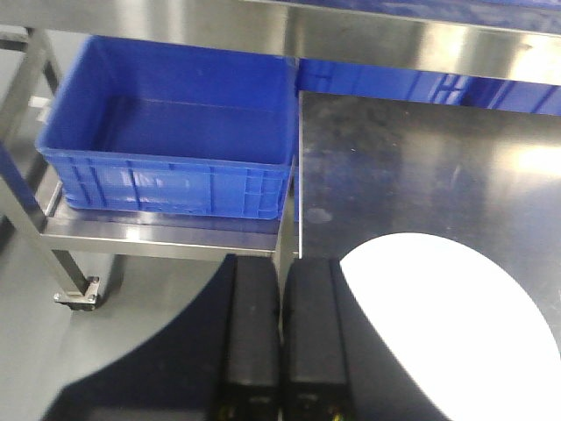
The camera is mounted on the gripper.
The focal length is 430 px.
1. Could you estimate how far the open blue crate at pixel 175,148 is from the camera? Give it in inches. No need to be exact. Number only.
36
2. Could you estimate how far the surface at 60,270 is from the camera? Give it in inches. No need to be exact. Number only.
35
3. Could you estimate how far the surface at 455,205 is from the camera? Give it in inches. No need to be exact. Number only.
16
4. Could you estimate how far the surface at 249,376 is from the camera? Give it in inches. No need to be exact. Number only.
3
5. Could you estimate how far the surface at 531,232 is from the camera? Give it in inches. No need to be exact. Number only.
16
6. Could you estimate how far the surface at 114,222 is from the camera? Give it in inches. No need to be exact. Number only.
32
